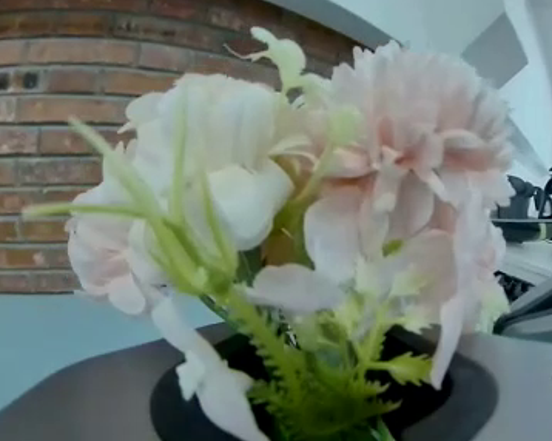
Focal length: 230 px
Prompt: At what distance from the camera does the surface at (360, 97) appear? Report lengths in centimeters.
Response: approx. 6 cm

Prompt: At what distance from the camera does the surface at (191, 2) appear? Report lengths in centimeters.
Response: approx. 37 cm

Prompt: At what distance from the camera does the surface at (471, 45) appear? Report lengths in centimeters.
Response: approx. 45 cm

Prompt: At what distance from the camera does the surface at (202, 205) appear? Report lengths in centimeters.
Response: approx. 6 cm

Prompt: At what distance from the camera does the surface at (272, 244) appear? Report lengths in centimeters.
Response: approx. 8 cm

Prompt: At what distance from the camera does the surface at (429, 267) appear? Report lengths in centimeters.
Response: approx. 6 cm

